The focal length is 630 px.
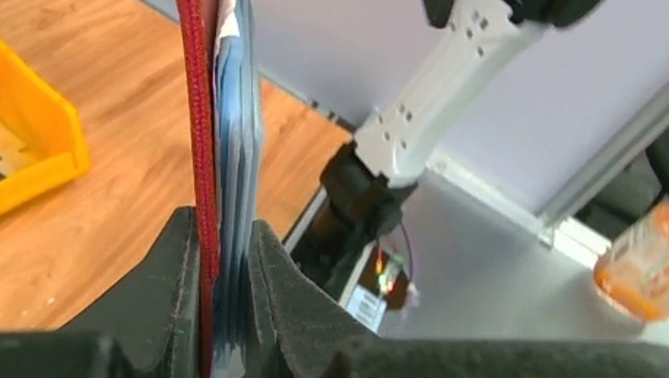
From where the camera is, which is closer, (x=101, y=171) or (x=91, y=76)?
(x=101, y=171)

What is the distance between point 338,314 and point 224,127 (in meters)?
0.037

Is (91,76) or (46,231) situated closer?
(46,231)

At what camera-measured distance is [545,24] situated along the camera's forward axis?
1.719ft

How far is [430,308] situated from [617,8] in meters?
0.417

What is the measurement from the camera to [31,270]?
1.785 feet

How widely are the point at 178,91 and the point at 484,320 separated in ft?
1.529

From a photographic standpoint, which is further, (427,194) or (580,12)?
(427,194)

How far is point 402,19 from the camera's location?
883 millimetres

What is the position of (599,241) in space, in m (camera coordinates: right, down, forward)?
(0.378, 0.074, 0.995)

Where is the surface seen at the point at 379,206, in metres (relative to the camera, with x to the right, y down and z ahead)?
(0.040, 0.016, 0.634)

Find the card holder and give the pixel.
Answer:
[200,67]

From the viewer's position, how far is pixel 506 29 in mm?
525

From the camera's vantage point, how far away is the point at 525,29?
526 mm

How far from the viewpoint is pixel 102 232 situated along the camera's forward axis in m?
0.607

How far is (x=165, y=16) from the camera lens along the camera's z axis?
0.989 meters

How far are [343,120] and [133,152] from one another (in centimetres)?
39.0

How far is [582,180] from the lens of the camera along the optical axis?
2.985 feet
